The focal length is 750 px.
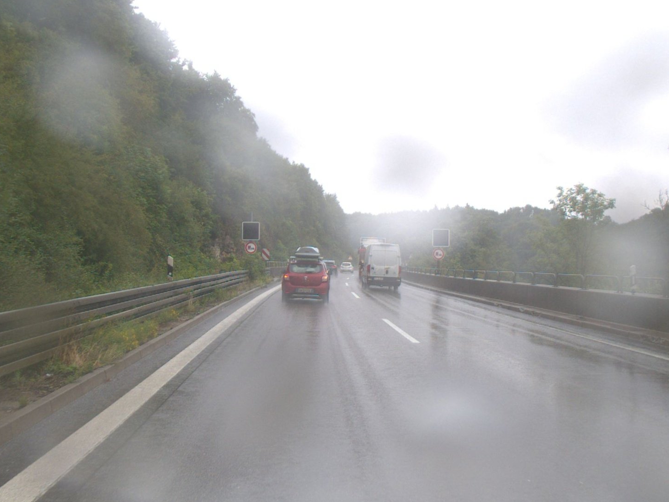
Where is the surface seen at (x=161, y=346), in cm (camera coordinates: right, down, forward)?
(-290, 153, 1246)

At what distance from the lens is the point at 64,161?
14401mm

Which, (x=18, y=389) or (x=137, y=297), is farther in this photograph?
(x=137, y=297)

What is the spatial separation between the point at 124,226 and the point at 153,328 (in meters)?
8.18

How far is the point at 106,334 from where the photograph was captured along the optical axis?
1048cm

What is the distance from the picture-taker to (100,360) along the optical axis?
9.67m

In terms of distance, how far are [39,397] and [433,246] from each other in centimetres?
4188

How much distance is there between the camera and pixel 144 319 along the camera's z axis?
13.5 meters

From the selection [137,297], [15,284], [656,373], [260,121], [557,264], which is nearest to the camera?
[15,284]

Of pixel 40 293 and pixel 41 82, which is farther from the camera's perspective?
pixel 41 82

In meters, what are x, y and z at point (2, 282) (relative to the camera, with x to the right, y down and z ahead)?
(-5.32, 0.49, 11.88)

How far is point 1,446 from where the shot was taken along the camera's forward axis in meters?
5.88

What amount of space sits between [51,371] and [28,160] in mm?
6827

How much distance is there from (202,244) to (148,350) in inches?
1059

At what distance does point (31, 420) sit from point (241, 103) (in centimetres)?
4054

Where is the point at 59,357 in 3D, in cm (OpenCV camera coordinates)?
(-337, 124, 910)

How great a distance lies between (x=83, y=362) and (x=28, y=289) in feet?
12.1

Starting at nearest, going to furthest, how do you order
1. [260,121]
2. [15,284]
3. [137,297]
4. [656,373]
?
1. [15,284]
2. [137,297]
3. [656,373]
4. [260,121]

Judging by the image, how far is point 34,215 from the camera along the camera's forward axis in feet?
47.3

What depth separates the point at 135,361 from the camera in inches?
424

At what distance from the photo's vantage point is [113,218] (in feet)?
69.5

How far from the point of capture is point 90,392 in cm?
836
